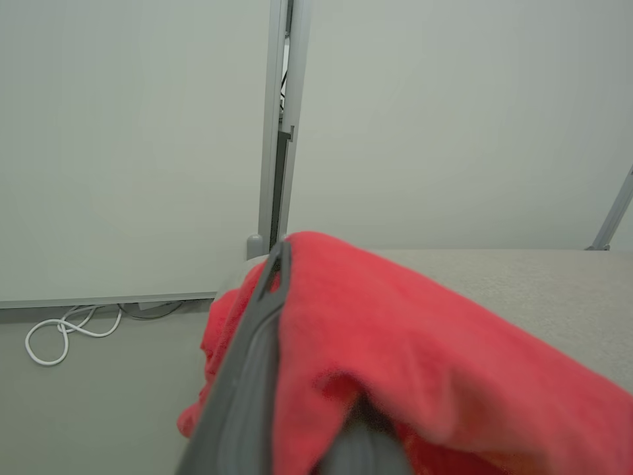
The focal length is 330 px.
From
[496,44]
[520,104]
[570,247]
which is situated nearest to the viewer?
[496,44]

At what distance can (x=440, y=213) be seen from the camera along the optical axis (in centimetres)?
86.9

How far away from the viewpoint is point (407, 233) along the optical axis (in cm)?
87.5

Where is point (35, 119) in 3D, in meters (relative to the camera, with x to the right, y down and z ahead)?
(-0.515, -0.217, 0.544)

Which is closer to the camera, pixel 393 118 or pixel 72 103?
pixel 72 103

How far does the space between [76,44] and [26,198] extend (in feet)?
1.038

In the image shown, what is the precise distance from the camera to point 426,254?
0.517 m

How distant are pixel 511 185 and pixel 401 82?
1.443 feet

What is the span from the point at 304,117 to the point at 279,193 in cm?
17.8

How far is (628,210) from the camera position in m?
1.007

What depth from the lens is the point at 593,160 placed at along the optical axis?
915mm

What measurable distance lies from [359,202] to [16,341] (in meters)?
0.859

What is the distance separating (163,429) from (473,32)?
0.990 m

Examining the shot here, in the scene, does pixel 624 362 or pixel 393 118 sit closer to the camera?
pixel 624 362

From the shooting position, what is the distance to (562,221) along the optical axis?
3.269ft

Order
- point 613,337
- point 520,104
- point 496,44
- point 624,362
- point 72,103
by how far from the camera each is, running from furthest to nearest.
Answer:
point 520,104
point 496,44
point 72,103
point 613,337
point 624,362

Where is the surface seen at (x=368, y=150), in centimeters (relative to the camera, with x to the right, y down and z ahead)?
(11.5, -19.7, 73.9)

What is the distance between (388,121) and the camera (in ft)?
2.355

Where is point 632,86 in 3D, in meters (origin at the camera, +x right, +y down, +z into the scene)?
(0.822, -0.393, 0.831)

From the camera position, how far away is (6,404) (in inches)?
21.67

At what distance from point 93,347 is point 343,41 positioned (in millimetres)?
846

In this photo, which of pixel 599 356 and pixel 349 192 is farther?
pixel 349 192

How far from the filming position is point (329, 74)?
64.3 centimetres
